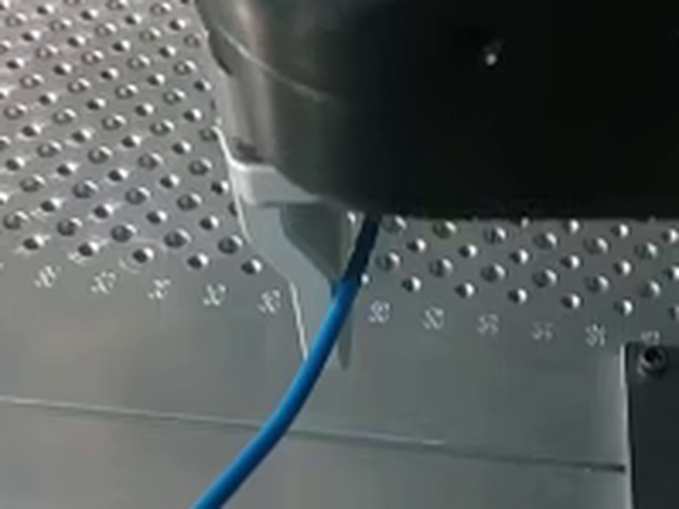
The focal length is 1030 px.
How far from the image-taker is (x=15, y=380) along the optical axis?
14.00 inches

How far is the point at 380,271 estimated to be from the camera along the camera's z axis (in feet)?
1.27

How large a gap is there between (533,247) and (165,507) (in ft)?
0.55

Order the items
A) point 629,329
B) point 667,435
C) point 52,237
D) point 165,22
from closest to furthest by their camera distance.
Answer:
point 667,435 → point 629,329 → point 52,237 → point 165,22

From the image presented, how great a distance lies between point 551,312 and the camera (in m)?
0.38

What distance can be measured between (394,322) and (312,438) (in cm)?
5.6

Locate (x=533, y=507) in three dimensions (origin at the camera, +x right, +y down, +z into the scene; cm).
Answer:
(6.1, 8.0, 32.1)

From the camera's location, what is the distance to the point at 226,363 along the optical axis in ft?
1.18

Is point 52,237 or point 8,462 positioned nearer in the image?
point 8,462

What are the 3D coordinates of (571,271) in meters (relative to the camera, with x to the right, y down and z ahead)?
(0.088, 0.006, 0.389)

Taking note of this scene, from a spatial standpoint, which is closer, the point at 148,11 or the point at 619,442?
the point at 619,442

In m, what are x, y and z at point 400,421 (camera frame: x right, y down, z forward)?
(0.020, 0.056, 0.343)

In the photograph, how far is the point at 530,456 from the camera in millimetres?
334

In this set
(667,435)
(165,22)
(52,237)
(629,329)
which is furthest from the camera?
(165,22)

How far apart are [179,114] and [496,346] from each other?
17.3cm

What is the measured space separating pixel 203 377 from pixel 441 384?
0.08 meters

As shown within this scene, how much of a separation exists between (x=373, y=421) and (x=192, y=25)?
229 mm

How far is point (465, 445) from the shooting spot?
0.34m

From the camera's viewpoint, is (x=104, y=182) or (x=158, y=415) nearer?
(x=158, y=415)

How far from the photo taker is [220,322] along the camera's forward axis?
37.2cm

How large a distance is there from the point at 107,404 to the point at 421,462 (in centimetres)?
10.5

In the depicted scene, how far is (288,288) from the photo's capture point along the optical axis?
382 millimetres

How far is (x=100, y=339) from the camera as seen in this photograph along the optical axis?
0.37 metres
